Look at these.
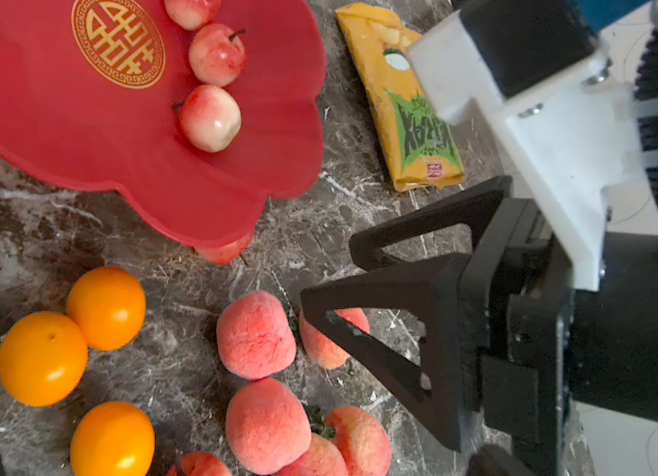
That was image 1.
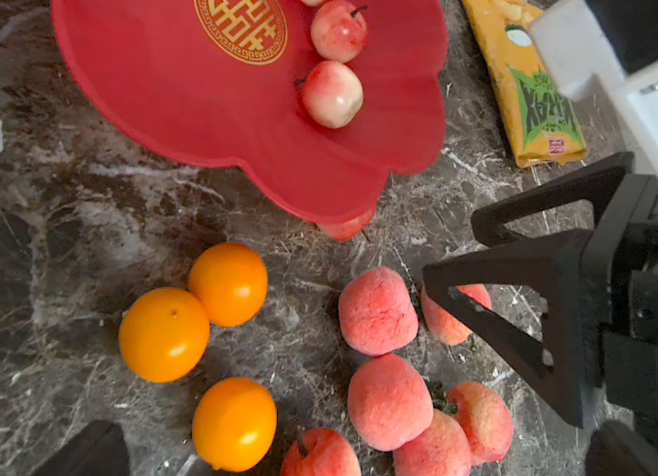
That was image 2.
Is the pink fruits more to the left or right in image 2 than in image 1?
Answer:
right
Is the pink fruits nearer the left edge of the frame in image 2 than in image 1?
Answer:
no
